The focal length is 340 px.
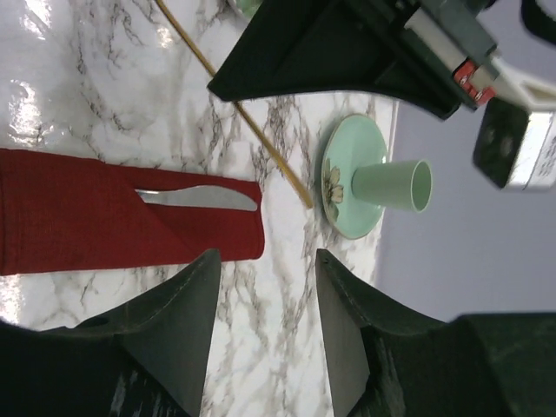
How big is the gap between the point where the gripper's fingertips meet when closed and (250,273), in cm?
28.2

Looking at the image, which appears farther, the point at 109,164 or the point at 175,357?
the point at 109,164

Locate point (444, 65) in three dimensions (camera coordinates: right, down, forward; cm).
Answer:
(6.8, -6.0, 14.0)

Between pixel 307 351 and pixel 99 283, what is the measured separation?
339 millimetres

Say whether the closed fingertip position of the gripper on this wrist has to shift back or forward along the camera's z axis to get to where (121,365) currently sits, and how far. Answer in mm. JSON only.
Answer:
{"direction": "back", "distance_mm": 92}

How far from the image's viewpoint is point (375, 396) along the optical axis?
6.3cm

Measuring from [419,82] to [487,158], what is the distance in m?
0.06

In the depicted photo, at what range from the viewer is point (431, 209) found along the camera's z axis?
619 millimetres

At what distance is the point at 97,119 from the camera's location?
283 millimetres

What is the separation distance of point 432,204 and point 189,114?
0.47m

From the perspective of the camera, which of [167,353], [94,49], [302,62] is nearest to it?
[167,353]

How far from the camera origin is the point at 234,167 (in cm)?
39.1

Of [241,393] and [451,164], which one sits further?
[451,164]

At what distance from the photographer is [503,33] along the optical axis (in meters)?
0.56

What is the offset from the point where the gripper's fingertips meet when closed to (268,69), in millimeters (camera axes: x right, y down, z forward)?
(0, -91, 23)

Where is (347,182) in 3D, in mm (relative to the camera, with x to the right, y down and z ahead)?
(107, -45, 547)

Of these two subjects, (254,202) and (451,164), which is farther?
(451,164)

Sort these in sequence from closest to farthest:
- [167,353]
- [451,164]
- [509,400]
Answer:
[509,400] → [167,353] → [451,164]

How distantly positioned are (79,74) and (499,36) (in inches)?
24.84

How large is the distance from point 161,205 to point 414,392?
0.29m

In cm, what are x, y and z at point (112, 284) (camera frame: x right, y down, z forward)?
(-15.1, 6.7, 30.4)

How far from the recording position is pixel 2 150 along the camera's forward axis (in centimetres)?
22.8

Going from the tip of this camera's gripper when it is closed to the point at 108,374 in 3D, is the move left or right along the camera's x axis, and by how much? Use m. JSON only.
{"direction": "left", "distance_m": 0.022}

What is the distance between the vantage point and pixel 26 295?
0.26 meters

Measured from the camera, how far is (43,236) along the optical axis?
0.24 m

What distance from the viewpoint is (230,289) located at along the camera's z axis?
40.3 cm

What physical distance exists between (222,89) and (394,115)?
22.00 inches
